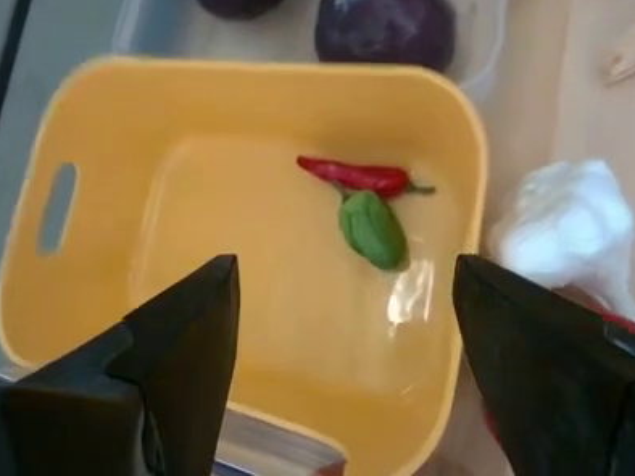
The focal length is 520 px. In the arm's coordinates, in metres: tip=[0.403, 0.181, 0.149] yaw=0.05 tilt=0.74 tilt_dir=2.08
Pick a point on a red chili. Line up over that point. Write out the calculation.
Red chili: pixel (355, 173)
Where the gripper would land: (441, 319)
Gap right in the picture ≈ -0.034 m
Gap up in the picture ≈ 0.070 m
Picture right, in the arm's axes = (cos(yaw), sin(yaw)) = (cos(0.05), sin(0.05)) = (0.999, 0.050)
Picture up, in the arm's axes = (-sin(yaw), cos(yaw)) = (-0.050, 0.999)
Move = gap right × picture right + gap up × picture up = -0.034 × (0.999, 0.050) + 0.070 × (-0.050, 0.999) = (-0.037, 0.068) m
Target = tip + move = (0.403, 0.181) + (-0.037, 0.068) = (0.366, 0.249) m
Distance to move = √((-0.037)² + 0.068²) = 0.077 m
Lined up before the move (within 0.02 m)? 0.077 ≥ 0.02, so no
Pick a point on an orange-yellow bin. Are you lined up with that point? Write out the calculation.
Orange-yellow bin: pixel (181, 202)
Where the gripper would land: (441, 319)
Gap right in the picture ≈ -0.141 m
Gap up in the picture ≈ 0.069 m
Picture right, in the arm's axes = (cos(yaw), sin(yaw)) = (cos(0.05), sin(0.05)) = (0.999, 0.050)
Picture up, in the arm's axes = (-sin(yaw), cos(yaw)) = (-0.050, 0.999)
Move = gap right × picture right + gap up × picture up = -0.141 × (0.999, 0.050) + 0.069 × (-0.050, 0.999) = (-0.144, 0.062) m
Target = tip + move = (0.403, 0.181) + (-0.144, 0.062) = (0.259, 0.243) m
Distance to move = √((-0.144)² + 0.062²) = 0.157 m
Lined up (within 0.02 m)? 0.157 ≥ 0.02, so no
